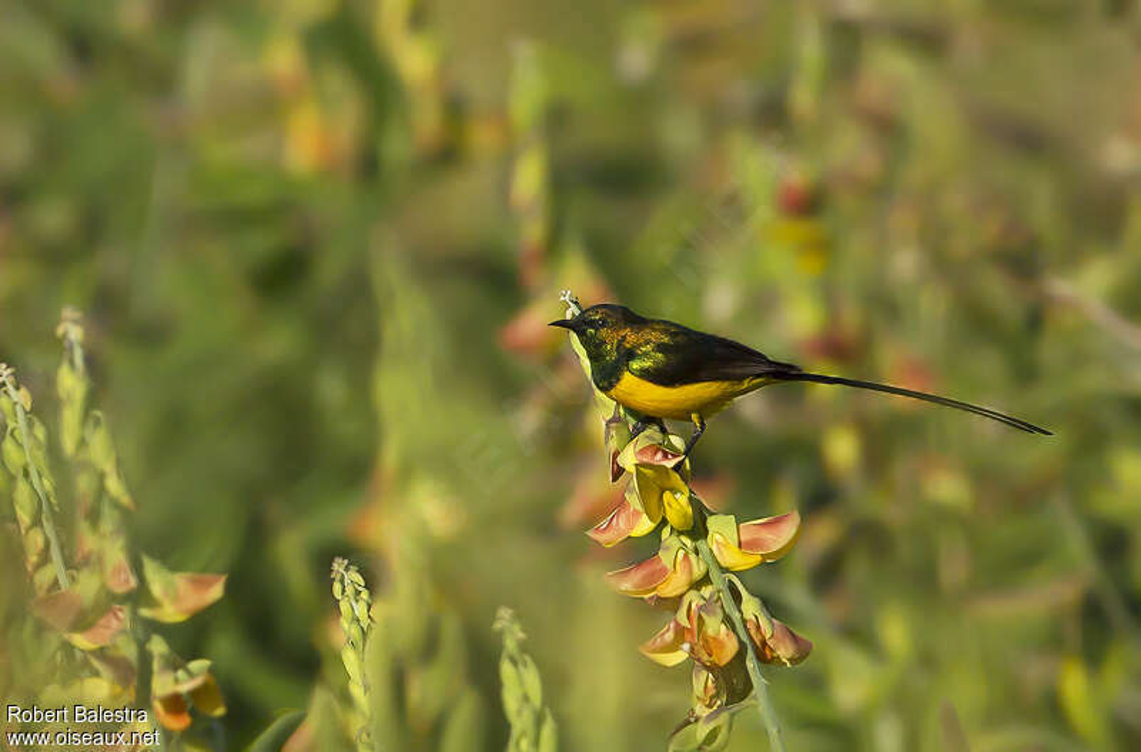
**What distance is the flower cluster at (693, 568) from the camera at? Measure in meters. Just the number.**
0.653

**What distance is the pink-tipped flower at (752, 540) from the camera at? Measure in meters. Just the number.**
0.660

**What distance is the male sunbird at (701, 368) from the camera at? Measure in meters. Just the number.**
0.726

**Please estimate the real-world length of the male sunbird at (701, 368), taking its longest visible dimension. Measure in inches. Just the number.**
6.7

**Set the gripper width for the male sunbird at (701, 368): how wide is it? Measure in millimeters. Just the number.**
41

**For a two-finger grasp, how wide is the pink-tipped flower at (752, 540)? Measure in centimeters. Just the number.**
1.3

